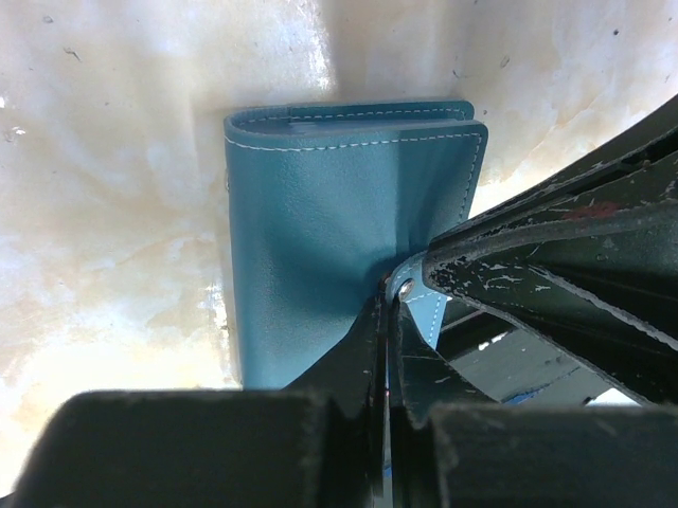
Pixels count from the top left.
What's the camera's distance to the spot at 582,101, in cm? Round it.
16 cm

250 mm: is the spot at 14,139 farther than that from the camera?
No

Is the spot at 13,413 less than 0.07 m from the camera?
No

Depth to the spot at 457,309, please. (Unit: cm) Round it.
21 cm

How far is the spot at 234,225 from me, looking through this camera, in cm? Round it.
12 cm

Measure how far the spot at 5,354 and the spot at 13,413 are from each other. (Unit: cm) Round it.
2 cm

